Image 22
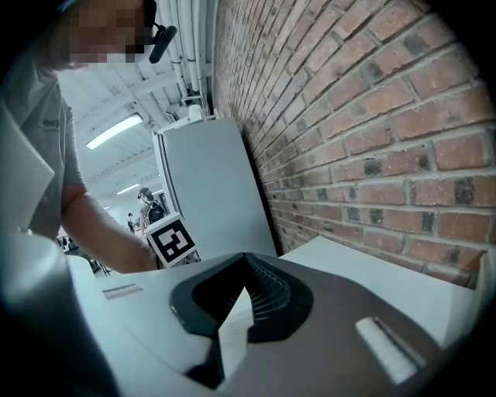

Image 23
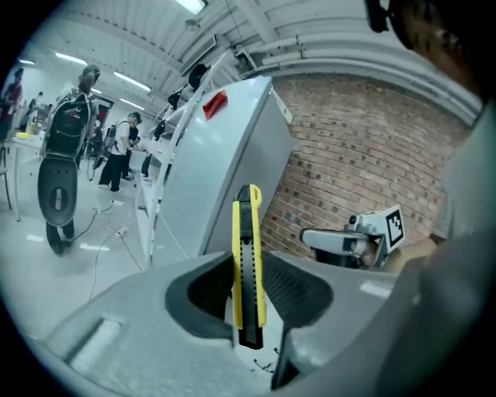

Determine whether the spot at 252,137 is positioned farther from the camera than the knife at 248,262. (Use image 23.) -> Yes.
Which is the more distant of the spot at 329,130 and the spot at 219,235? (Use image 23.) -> spot at 329,130
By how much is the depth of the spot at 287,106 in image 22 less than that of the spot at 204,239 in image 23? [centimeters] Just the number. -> 9.9
